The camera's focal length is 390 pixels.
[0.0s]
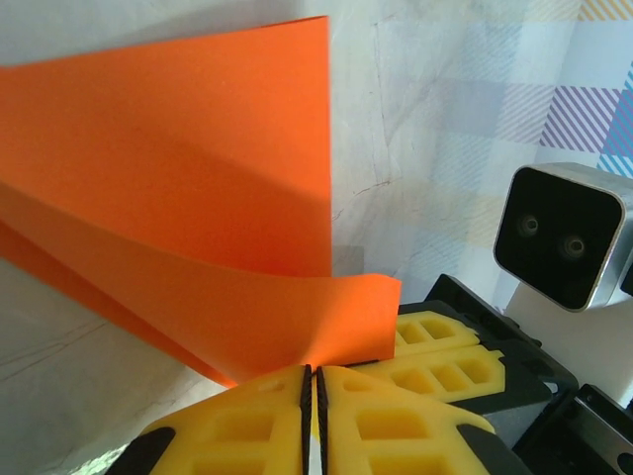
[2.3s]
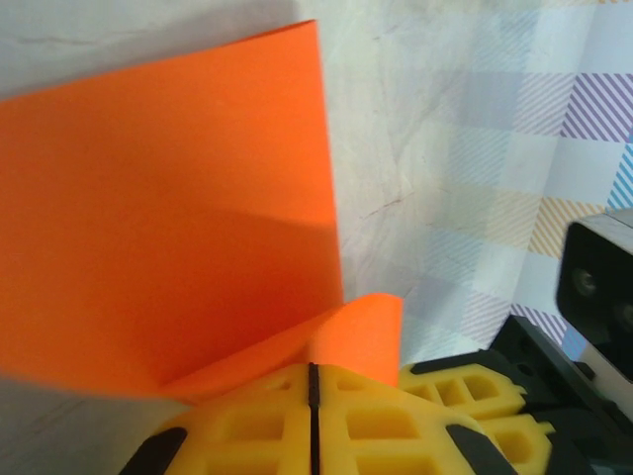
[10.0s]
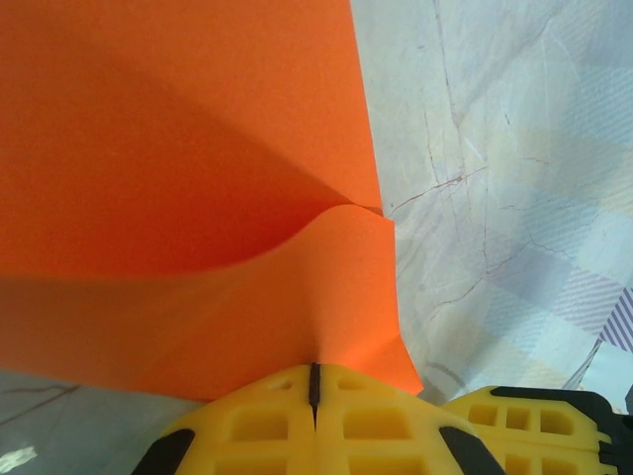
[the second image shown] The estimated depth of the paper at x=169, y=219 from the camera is 65 millimeters.
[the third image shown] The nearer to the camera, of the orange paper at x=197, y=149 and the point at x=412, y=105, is the orange paper at x=197, y=149.
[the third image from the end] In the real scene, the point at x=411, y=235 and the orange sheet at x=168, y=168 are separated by 147 millimeters, point to point.
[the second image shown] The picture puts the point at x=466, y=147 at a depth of 195 millimeters.
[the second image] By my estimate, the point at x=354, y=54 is 99 millimeters from the camera.
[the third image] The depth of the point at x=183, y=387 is 68 millimeters.
